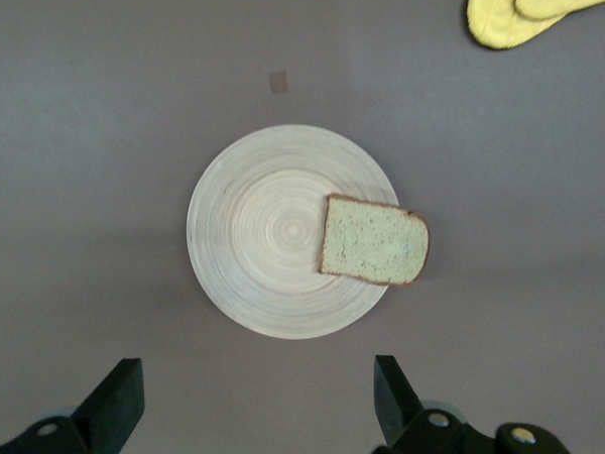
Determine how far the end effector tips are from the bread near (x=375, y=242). 39.0 cm away.
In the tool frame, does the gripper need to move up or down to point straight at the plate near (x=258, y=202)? It's up.
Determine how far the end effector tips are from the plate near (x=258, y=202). 41.3 cm away.
